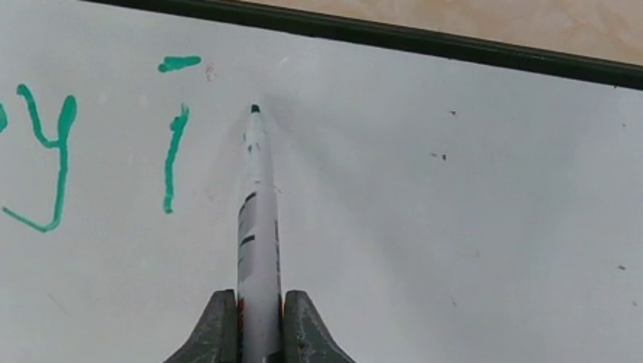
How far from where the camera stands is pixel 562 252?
215 mm

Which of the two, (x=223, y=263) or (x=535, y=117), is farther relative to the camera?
(x=223, y=263)

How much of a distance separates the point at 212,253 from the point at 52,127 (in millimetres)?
70

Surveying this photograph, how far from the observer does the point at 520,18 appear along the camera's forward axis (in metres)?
0.441

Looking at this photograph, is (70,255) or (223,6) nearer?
(223,6)

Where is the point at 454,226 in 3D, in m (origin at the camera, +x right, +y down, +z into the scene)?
(0.044, 0.015, 0.212)

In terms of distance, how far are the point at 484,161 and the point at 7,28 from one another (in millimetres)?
151

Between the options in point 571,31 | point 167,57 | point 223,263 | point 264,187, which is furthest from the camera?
point 571,31

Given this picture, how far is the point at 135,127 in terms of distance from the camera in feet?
0.660

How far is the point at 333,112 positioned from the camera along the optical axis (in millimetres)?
193

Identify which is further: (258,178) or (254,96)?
(254,96)

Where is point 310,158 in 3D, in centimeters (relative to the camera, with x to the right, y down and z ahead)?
(-0.4, -0.7, 20.2)

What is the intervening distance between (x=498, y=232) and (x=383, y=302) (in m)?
0.051

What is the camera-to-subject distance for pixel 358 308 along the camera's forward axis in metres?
0.236

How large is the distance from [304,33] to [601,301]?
141 millimetres

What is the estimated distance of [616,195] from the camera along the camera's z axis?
0.660ft

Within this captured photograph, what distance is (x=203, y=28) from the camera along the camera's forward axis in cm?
18.1

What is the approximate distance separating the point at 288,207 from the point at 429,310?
0.068 m

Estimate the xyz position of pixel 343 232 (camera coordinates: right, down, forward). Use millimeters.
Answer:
(7, 18, 217)

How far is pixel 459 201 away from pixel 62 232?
14.4 cm

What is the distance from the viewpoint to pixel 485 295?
22.7 cm

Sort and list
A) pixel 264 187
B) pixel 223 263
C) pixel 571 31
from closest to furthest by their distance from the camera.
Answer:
1. pixel 264 187
2. pixel 223 263
3. pixel 571 31

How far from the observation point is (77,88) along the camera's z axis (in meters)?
0.195
